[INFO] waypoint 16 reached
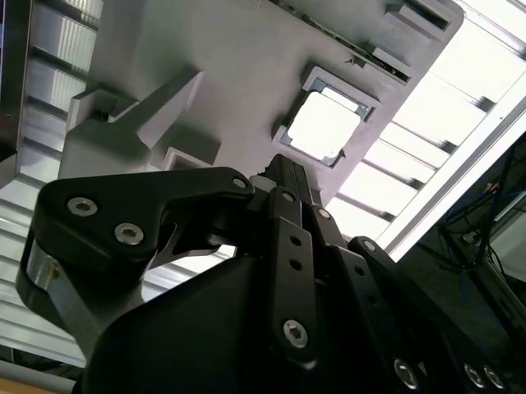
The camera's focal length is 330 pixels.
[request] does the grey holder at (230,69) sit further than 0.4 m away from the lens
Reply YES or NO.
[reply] NO
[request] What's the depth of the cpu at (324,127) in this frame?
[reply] Roughly 0.238 m
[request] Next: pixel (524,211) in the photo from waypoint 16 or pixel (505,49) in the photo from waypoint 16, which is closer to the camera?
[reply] Pixel (505,49) in the photo from waypoint 16
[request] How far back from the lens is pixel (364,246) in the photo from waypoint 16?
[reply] Roughly 0.120 m
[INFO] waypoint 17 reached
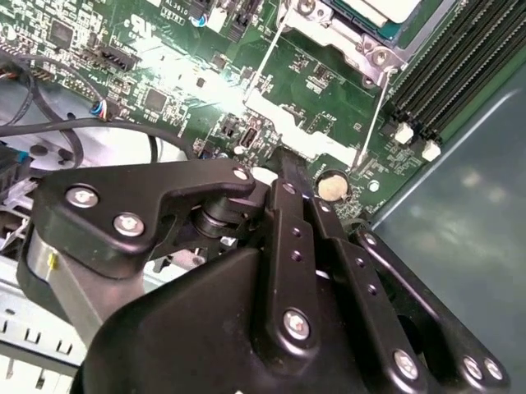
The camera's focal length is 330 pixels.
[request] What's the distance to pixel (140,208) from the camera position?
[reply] Roughly 0.079 m
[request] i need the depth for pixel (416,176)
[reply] Roughly 0.208 m
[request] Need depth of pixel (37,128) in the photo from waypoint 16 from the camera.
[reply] Roughly 0.271 m
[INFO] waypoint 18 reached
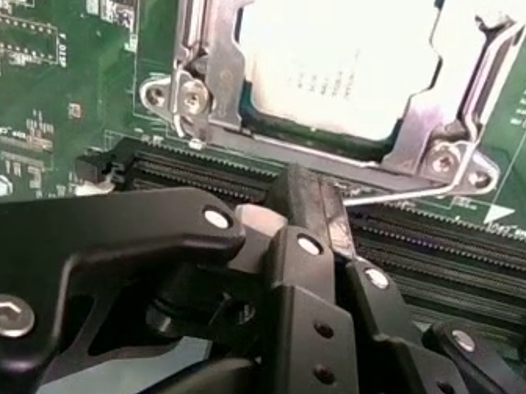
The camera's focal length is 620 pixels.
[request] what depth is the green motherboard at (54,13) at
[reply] Roughly 0.175 m
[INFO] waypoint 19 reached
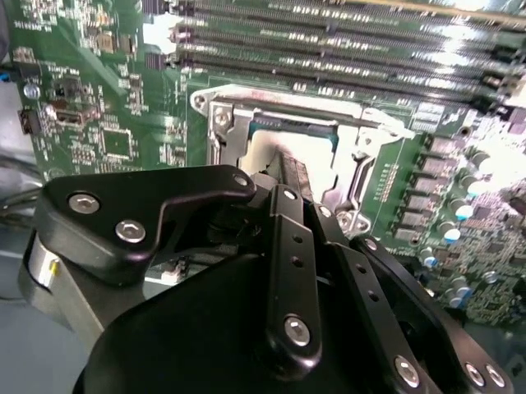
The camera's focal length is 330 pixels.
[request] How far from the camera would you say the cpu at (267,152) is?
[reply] Roughly 0.162 m
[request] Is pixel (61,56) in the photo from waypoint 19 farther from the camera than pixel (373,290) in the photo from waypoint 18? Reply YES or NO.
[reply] YES
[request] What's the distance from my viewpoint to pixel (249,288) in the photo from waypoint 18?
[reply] Roughly 0.115 m
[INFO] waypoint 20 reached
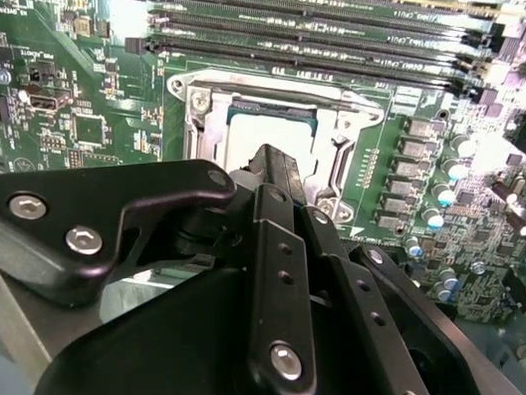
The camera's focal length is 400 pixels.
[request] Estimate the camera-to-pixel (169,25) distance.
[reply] Roughly 0.171 m
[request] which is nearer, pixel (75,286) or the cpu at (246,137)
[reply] Pixel (75,286)
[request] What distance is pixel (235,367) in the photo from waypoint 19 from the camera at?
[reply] Roughly 0.061 m
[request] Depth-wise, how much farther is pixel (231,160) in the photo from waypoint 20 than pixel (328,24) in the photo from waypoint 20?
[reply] Roughly 0.027 m
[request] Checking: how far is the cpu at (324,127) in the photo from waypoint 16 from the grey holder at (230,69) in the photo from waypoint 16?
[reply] Roughly 0.079 m
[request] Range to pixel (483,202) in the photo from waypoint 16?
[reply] Roughly 1.116 m
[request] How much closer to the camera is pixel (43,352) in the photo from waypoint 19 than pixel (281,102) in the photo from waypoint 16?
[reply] 0.079 m
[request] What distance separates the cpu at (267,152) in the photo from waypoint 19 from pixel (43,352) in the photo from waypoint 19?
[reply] Roughly 0.155 m
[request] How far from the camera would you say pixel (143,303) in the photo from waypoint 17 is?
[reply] Roughly 0.063 m
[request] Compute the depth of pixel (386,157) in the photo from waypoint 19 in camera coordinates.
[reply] Roughly 0.162 m
